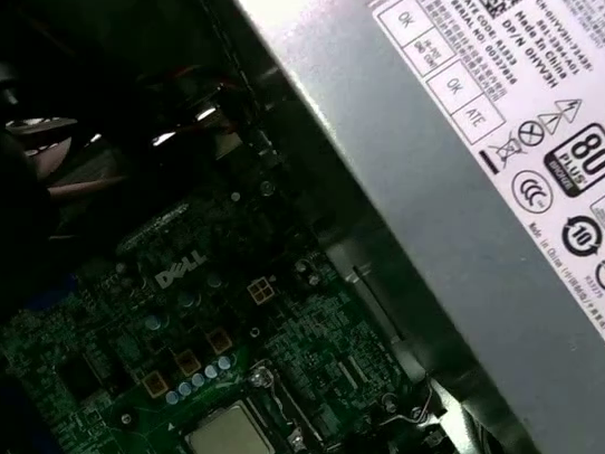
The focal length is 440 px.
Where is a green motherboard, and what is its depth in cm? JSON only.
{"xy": [203, 365], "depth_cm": 21.3}
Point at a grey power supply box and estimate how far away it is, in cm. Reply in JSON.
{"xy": [512, 130], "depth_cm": 7.6}
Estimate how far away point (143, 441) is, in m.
0.212
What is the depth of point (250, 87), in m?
0.145
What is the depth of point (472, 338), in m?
0.074
